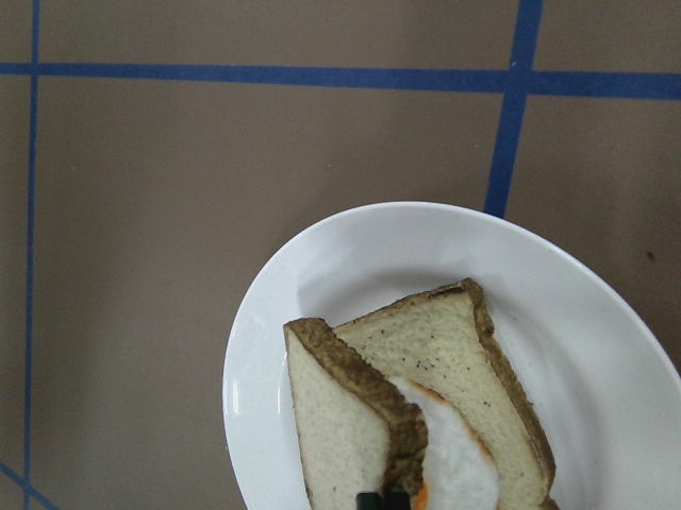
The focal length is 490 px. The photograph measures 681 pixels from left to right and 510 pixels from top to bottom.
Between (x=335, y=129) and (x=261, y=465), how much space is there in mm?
195

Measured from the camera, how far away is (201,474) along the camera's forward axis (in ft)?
1.147

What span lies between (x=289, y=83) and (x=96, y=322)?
10.14 inches

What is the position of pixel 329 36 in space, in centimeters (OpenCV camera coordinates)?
(-0.7, -11.7, 26.6)

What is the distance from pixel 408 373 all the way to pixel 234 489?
0.591 feet

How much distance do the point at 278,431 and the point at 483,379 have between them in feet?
0.422

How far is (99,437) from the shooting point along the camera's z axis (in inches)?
16.21

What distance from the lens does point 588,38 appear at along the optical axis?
0.665ft

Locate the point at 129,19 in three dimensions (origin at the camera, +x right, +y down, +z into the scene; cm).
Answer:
(-15.1, -16.6, 34.8)

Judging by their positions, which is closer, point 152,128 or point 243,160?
point 243,160

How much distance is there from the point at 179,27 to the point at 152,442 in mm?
301

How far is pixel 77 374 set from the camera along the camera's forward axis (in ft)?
1.381

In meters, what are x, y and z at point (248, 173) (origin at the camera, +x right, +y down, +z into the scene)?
(-0.058, -0.049, 0.303)

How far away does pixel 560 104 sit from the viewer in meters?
0.210

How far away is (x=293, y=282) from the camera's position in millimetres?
255

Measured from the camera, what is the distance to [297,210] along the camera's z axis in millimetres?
287

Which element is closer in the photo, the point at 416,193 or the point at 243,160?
the point at 416,193

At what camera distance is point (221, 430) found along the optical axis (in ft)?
1.101

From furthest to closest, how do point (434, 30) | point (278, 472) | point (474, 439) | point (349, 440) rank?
1. point (278, 472)
2. point (434, 30)
3. point (474, 439)
4. point (349, 440)

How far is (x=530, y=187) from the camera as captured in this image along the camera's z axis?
21.9 centimetres

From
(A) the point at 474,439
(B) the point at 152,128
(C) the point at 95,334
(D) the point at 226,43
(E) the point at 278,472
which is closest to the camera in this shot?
(A) the point at 474,439

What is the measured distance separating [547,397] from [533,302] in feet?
0.156

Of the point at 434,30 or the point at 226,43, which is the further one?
the point at 226,43
